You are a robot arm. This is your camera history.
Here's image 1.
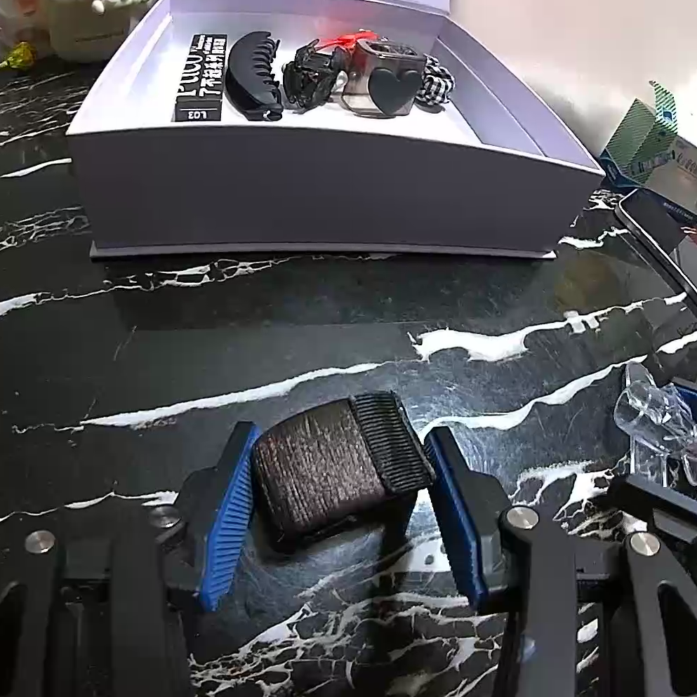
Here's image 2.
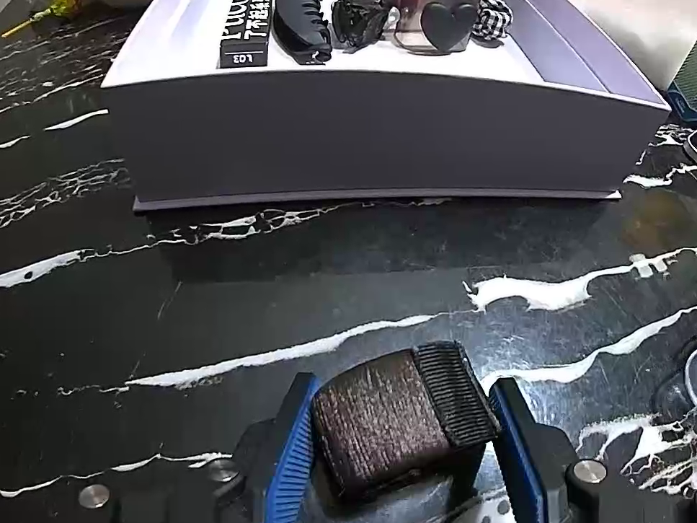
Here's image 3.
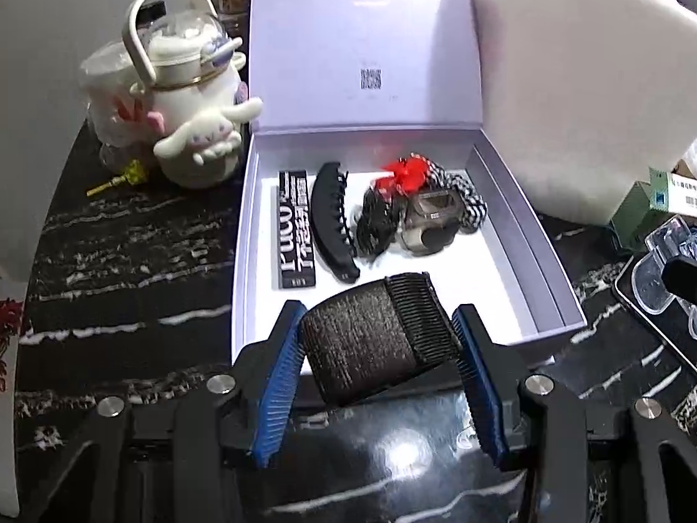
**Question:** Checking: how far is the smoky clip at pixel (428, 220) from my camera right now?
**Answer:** 29.3 cm

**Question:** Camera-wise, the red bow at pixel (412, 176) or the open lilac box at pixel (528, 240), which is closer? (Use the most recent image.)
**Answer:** the open lilac box

